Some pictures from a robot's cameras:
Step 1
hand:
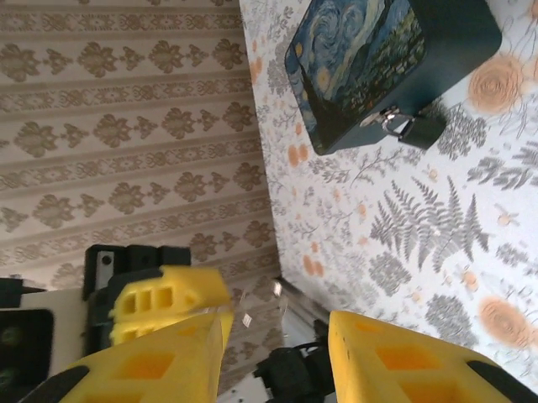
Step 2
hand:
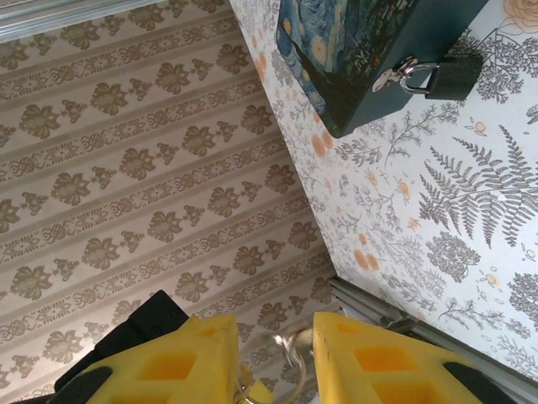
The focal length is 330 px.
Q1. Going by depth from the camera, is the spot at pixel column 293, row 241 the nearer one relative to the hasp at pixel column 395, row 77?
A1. no

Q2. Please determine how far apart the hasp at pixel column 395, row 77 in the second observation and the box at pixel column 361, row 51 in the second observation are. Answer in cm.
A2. 3.6 cm

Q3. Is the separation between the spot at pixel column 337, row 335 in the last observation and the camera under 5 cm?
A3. no

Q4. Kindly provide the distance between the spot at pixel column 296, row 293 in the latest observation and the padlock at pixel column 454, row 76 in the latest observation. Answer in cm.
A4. 61.4 cm

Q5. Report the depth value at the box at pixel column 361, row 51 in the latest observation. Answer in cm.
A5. 22.1 cm

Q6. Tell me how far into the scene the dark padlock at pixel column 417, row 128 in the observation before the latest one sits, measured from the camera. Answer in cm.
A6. 28.4 cm

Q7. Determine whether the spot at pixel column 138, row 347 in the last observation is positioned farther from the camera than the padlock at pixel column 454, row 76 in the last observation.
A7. no

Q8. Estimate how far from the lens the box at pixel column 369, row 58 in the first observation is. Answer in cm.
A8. 25.1 cm

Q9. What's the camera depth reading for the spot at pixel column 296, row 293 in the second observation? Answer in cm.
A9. 75.9 cm

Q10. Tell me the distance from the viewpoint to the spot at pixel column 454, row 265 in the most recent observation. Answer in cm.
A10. 33.7 cm

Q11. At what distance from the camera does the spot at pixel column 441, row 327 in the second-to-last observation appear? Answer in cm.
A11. 33.7 cm

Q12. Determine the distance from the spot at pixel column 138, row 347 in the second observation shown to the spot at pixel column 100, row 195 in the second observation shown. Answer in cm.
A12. 67.1 cm

